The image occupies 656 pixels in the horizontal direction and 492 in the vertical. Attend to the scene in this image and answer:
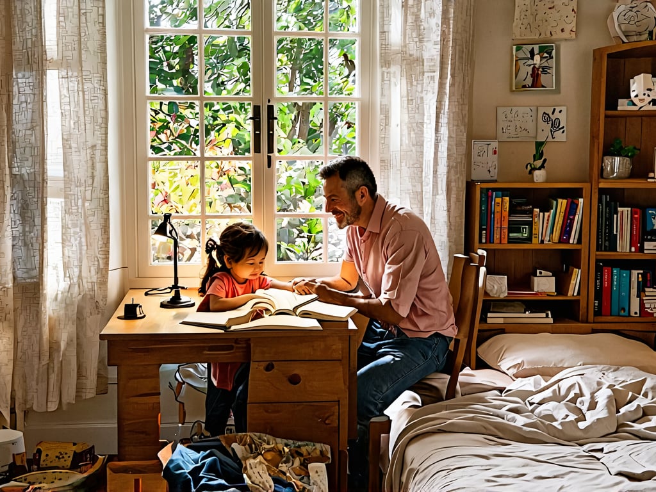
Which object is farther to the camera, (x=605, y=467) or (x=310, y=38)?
(x=310, y=38)

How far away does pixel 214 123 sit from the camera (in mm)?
3331

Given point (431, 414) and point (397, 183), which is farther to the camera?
point (397, 183)

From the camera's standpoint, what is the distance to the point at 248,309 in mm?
2512

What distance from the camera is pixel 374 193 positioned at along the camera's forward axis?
9.35 feet

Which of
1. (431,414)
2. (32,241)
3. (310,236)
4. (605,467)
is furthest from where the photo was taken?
(310,236)

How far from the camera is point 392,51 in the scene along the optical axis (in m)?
3.20

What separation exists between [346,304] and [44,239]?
128 cm

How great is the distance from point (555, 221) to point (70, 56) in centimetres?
228

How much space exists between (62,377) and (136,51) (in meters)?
1.51

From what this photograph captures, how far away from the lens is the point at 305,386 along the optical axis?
2.43 meters

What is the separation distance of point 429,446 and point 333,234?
55.7 inches

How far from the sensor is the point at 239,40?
3.31m

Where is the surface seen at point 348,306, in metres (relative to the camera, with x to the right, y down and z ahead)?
(0.08, 0.23, 2.73)

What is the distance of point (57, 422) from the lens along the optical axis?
3.19m

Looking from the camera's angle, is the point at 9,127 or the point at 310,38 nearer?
the point at 9,127

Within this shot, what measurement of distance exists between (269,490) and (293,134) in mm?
1800

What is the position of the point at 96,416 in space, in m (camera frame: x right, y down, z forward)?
(-1.07, 0.78, 3.22)

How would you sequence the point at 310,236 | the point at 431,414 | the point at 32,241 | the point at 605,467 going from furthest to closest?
the point at 310,236 > the point at 32,241 > the point at 431,414 > the point at 605,467

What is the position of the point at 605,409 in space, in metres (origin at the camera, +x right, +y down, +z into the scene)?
(0.92, 0.54, 2.35)

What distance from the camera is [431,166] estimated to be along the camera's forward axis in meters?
3.21

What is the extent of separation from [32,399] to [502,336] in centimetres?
209

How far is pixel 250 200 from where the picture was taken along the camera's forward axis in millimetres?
3391
